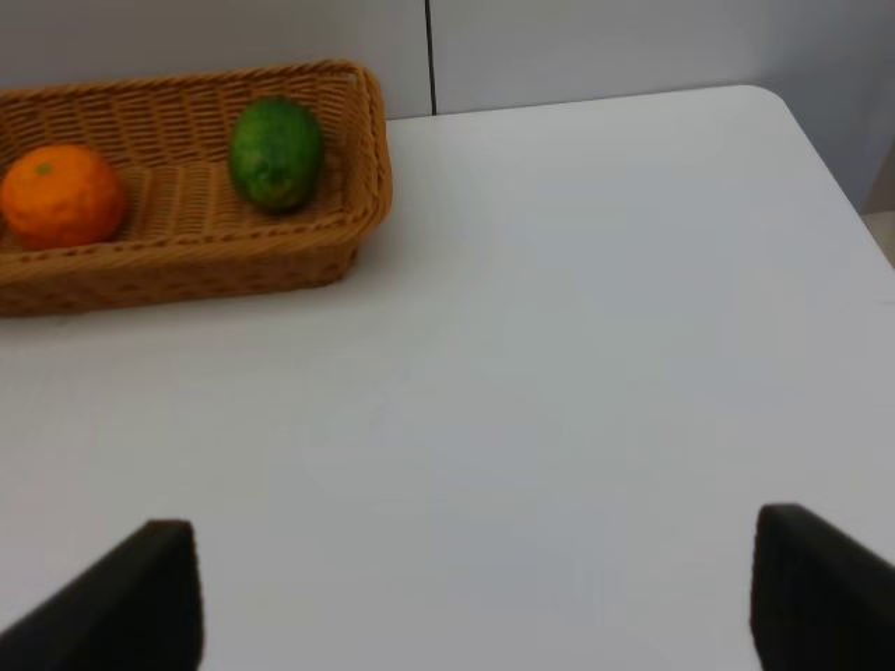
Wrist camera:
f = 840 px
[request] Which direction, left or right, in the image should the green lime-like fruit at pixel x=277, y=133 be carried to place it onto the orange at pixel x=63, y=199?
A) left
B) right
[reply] A) left
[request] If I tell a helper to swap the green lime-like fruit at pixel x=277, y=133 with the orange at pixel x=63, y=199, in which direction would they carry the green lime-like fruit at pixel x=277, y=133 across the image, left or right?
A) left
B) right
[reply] A) left
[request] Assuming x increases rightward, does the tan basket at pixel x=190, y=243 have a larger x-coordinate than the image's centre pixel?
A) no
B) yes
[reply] A) no
